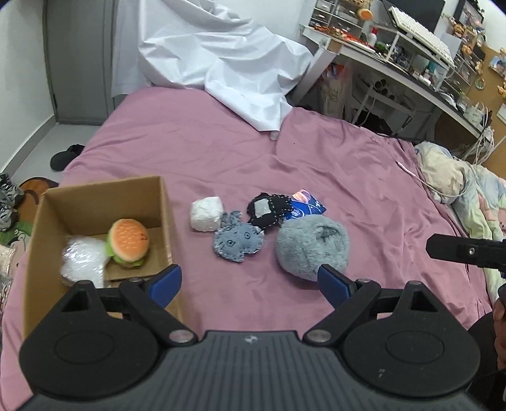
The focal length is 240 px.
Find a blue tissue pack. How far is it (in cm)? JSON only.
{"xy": [305, 204], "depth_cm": 34.6}
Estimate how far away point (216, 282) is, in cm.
27.7
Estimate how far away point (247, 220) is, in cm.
33.8
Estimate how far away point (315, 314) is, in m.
0.26
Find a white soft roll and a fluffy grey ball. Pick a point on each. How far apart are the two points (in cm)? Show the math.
White soft roll: pixel (206, 213), depth: about 30.2 cm
Fluffy grey ball: pixel (313, 248), depth: about 25.5 cm
Difference across the image: about 13.4 cm
Depth difference = 30.2 - 25.5 = 4.7 cm
Distance = sqrt(difference across the image^2 + depth difference^2) = sqrt(13.4^2 + 4.7^2) = 14.2 cm
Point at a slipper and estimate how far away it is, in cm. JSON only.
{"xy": [65, 155], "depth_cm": 85.8}
